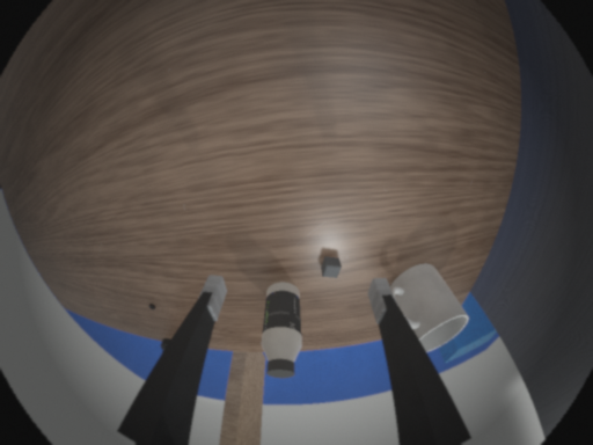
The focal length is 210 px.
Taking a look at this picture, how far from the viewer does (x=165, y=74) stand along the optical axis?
0.455 ft

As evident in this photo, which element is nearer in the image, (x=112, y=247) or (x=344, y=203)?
(x=344, y=203)

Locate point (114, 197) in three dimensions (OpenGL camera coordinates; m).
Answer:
(-0.249, 0.034, -0.200)

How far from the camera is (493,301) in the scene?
321mm

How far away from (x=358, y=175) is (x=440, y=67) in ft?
0.532

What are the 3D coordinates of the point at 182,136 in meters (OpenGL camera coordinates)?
(-0.116, 0.088, -0.173)

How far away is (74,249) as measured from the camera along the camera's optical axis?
246 millimetres

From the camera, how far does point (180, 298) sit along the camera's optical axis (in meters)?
0.291

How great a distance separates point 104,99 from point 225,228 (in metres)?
0.235

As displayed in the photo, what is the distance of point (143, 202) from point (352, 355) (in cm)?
216.8

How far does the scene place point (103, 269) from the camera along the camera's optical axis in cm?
26.7

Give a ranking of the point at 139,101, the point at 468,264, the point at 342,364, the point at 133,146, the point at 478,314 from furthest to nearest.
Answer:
the point at 342,364 > the point at 478,314 > the point at 468,264 > the point at 133,146 > the point at 139,101

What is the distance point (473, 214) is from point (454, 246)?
0.057 meters

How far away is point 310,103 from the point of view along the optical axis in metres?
0.165

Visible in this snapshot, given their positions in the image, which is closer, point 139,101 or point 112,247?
point 139,101

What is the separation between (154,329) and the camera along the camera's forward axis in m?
0.357

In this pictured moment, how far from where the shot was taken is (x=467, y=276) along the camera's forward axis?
11.40 inches

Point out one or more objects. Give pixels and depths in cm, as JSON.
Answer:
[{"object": "cube", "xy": [330, 267], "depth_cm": 23.2}, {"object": "bottle", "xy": [282, 329], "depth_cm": 20.3}, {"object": "mug", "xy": [429, 305], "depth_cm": 20.5}]
